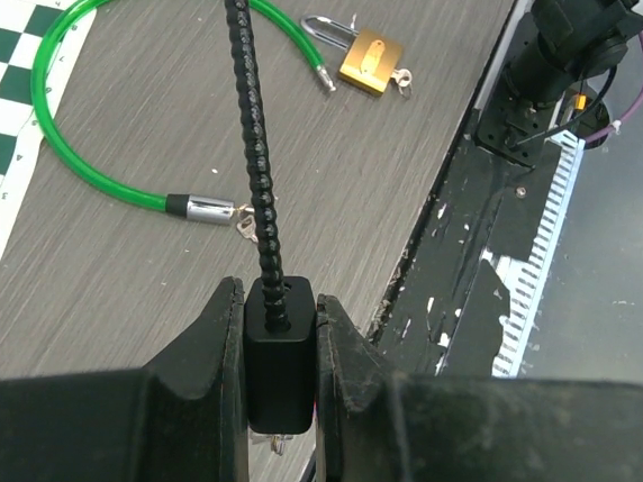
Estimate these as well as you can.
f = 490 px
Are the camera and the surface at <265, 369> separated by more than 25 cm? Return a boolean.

False

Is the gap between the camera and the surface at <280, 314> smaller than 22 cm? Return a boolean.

True

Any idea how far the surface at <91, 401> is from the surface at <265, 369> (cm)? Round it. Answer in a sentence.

It comes to 8 cm.

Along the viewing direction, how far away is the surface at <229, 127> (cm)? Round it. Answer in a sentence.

The surface at <229, 127> sits about 46 cm away.

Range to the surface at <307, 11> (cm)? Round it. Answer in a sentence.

That's 53 cm.

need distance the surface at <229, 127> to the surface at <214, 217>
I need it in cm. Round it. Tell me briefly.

Somewhere around 10 cm.

